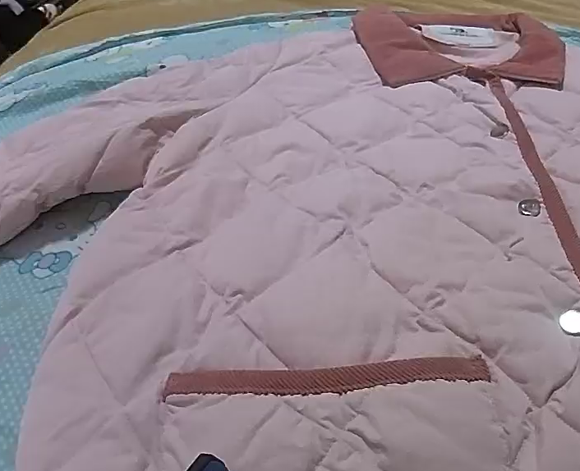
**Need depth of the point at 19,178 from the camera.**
37.1 cm

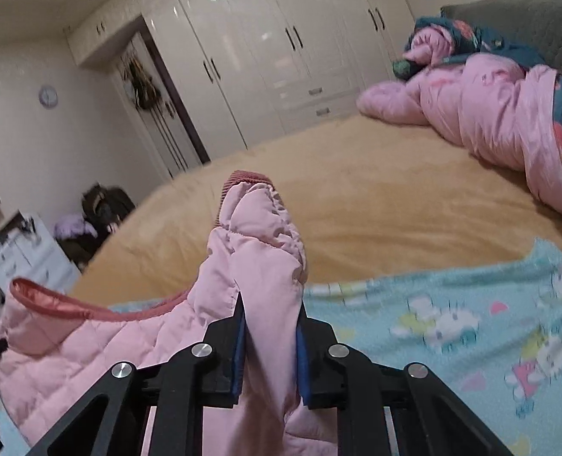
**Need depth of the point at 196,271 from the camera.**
58.8 cm

